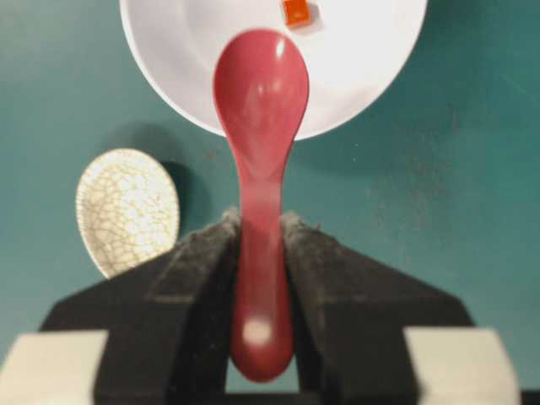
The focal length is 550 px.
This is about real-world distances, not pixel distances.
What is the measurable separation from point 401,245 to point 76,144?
0.717ft

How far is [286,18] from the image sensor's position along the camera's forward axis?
0.32 metres

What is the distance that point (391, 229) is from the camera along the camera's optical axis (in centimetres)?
34.0

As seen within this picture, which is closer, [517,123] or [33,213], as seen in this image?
[517,123]

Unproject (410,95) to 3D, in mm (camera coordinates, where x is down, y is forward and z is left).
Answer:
(-70, 336, -88)

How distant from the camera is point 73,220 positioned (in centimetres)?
36.0

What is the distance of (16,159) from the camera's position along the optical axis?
363 mm

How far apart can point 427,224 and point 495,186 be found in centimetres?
4.7

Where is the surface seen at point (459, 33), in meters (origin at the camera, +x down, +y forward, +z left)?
(-0.107, 0.332, -0.117)

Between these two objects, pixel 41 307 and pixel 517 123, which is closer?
pixel 517 123

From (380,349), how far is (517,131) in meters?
0.30

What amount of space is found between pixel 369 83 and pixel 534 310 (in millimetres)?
174

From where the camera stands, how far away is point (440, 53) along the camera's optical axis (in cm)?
33.4

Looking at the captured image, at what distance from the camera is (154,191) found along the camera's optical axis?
339 mm

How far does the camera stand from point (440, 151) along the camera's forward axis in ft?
1.10

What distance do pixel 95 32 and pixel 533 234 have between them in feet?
0.99

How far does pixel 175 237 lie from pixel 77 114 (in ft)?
0.36

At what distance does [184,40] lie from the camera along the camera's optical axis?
12.52 inches

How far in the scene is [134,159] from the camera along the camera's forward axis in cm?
32.8

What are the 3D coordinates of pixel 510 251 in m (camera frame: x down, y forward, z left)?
(0.025, 0.334, -0.149)
